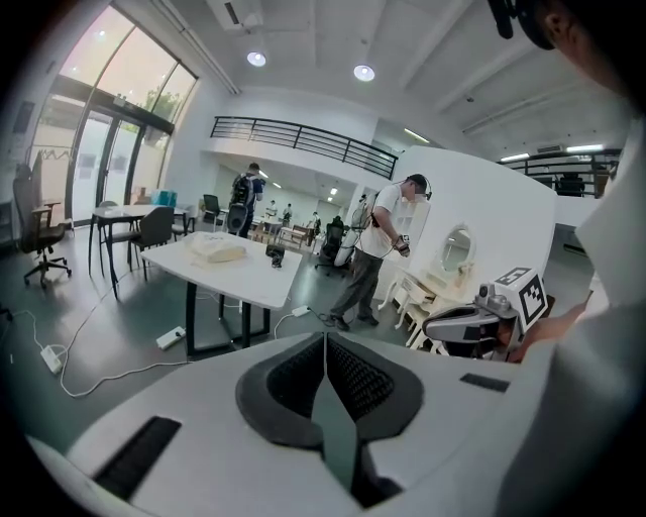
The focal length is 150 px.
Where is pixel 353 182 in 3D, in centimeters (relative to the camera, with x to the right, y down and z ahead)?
(88.5, -227.3, 424.9)

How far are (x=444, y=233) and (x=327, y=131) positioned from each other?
4.358 metres

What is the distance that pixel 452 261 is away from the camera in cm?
165.2

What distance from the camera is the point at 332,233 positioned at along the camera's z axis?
348.1 centimetres

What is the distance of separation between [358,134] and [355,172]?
52.33 inches

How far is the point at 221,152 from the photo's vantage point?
3897 millimetres

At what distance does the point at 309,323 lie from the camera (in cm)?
156.7

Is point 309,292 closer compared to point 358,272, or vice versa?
point 358,272

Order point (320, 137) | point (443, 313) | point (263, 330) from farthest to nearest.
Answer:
point (320, 137) > point (263, 330) > point (443, 313)

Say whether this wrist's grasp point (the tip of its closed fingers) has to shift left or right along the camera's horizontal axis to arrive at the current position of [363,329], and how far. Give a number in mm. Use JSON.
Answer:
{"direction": "right", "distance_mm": 482}

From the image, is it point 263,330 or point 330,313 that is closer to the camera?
point 263,330

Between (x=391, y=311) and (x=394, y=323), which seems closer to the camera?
(x=394, y=323)

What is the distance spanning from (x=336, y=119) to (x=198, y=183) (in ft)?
16.717

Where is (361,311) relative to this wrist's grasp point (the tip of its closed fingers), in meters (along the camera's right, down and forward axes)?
(0.483, 0.648, 1.786)

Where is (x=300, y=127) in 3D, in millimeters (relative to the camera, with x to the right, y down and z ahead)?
(-738, -4022, 3825)

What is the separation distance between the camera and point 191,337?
0.704m

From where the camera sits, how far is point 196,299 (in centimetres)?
125.8

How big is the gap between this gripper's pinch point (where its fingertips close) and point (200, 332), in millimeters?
1416

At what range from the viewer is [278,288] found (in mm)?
612

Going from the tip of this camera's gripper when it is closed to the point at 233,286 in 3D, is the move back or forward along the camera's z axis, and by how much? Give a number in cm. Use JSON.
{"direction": "forward", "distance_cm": 40.9}

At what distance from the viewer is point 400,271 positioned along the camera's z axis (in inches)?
83.53

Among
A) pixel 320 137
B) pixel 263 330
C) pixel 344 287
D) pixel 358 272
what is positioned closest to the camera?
pixel 263 330

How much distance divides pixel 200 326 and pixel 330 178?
4.850 metres

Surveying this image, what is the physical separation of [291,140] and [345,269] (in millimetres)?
4156

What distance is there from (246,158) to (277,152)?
4.081 ft

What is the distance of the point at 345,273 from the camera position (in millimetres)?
3684

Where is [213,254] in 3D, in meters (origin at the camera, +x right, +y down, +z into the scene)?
(-0.507, -0.014, 0.608)
